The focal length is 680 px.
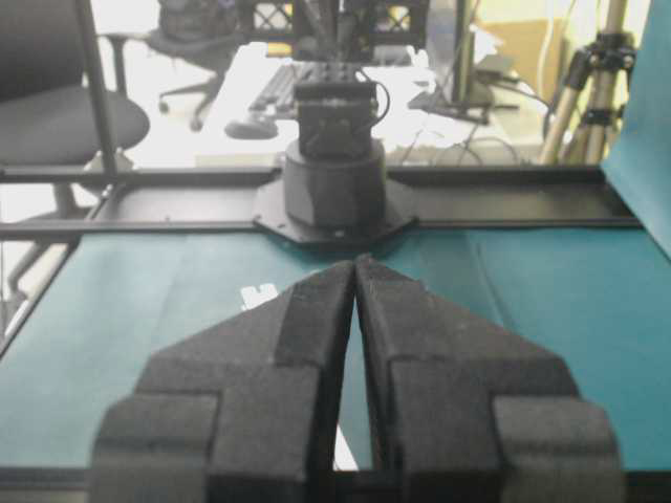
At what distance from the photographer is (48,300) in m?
0.59

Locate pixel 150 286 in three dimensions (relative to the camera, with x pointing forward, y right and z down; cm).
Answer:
(61.3, -16.3, 2.3)

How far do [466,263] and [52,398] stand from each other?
0.38m

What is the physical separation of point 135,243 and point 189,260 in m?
0.07

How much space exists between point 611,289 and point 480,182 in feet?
0.85

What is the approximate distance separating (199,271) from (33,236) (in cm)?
19.5

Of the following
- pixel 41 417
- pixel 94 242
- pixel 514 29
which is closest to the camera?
pixel 41 417

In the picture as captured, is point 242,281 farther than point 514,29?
No

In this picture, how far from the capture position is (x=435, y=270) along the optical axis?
2.095ft

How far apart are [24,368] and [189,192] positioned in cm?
33.3

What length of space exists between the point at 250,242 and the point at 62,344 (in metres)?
0.22

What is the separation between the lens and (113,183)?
816mm

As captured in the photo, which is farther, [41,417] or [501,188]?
[501,188]

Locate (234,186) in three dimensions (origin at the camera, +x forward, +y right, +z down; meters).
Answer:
(0.827, -0.118, -0.091)

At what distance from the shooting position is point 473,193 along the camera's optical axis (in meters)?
0.80

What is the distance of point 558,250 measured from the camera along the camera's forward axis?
68.3 centimetres

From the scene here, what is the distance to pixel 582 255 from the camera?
2.220 feet

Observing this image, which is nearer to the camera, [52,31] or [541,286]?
[541,286]

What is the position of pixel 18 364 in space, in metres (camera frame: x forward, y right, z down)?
(0.515, -0.237, 0.078)

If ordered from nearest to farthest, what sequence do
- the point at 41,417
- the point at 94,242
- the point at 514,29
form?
the point at 41,417, the point at 94,242, the point at 514,29

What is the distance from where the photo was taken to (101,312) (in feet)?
1.89

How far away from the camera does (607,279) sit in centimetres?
64.1

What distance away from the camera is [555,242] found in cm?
69.9
